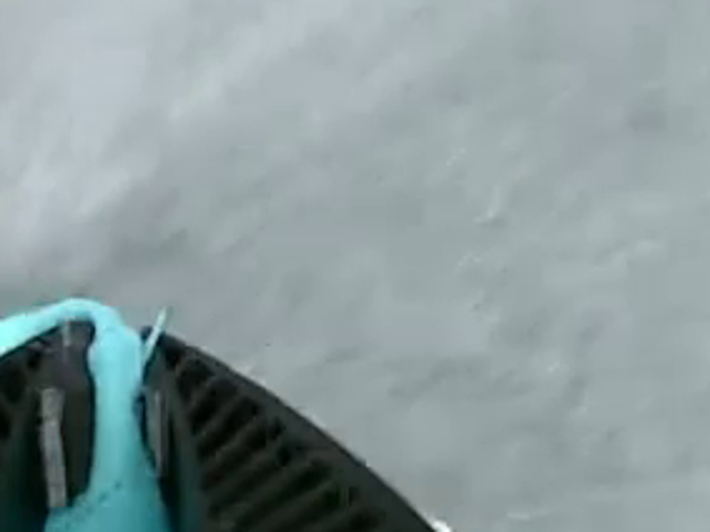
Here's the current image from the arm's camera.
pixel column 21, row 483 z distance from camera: 10.7 centimetres
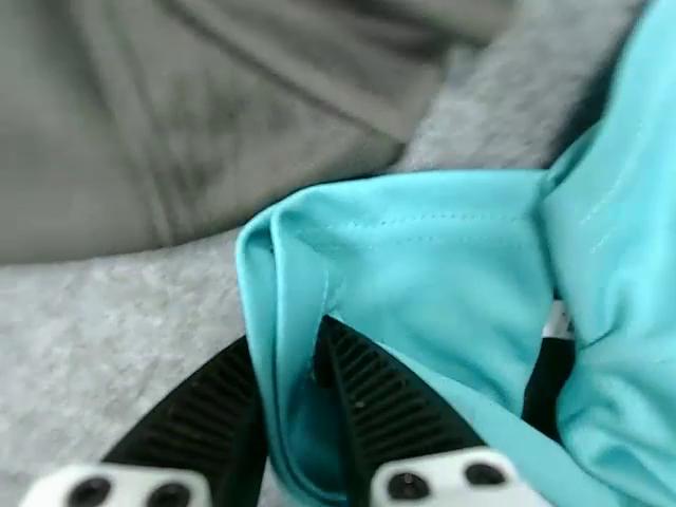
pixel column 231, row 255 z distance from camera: 12.3 centimetres
